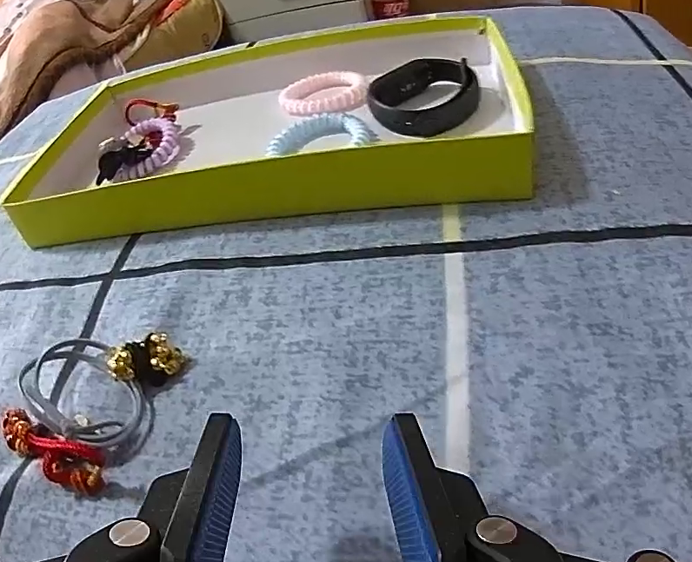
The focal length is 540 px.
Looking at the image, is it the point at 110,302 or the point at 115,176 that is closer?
the point at 110,302

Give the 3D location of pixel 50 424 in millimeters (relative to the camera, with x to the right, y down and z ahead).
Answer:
(-104, 51, 164)

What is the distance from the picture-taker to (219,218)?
0.24 metres

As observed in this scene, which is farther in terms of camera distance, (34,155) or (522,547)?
(34,155)

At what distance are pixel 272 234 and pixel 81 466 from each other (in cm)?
12.6

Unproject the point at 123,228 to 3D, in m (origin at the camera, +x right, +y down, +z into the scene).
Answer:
(-0.112, -0.027, 0.253)

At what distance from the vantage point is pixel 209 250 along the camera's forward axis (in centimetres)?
23.0

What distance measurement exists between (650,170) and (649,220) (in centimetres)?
3.6

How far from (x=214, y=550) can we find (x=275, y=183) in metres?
0.17

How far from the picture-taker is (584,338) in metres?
0.16

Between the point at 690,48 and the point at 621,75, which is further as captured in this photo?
the point at 690,48

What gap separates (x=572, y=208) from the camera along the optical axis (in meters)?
0.21

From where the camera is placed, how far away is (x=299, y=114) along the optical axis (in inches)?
11.89

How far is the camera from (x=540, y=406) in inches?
5.88

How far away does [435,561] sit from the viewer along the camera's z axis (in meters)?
0.07

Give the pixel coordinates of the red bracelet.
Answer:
[51,447]

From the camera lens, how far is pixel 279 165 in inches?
8.54

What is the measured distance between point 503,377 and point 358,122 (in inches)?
6.34
